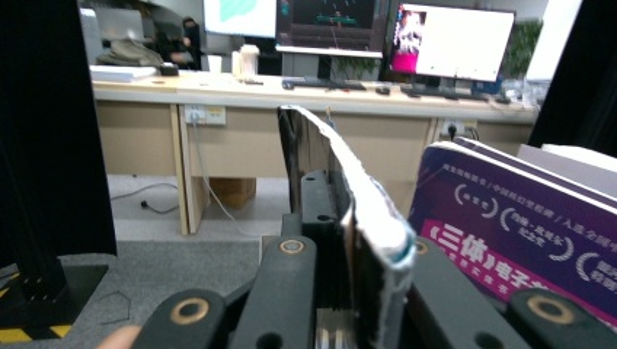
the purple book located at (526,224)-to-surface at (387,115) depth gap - 1.3 m
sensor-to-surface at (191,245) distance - 1.5 m
